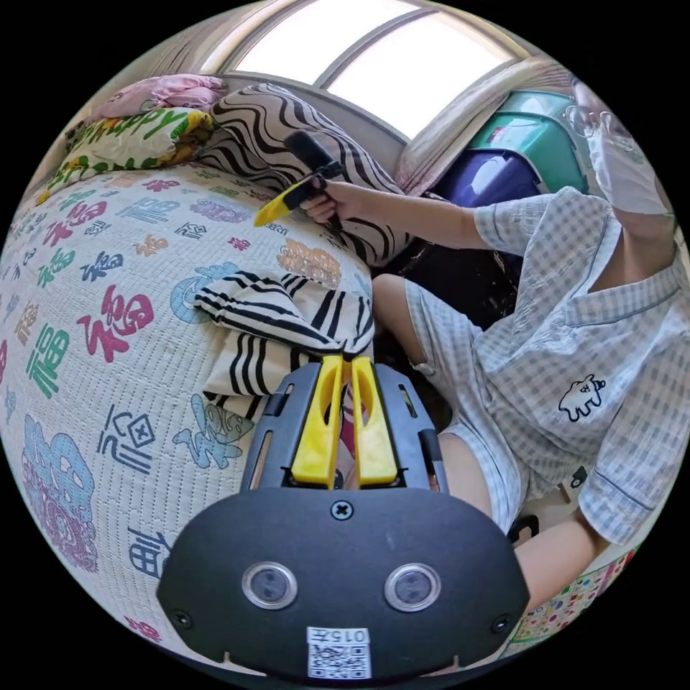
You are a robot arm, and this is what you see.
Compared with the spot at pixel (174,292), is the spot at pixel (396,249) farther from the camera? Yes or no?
yes
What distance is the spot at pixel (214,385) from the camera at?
0.216 metres
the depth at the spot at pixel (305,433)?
0.075 metres
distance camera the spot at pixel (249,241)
0.426 metres
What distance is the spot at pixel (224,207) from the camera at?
0.454 metres
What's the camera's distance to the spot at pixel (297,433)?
0.074 metres
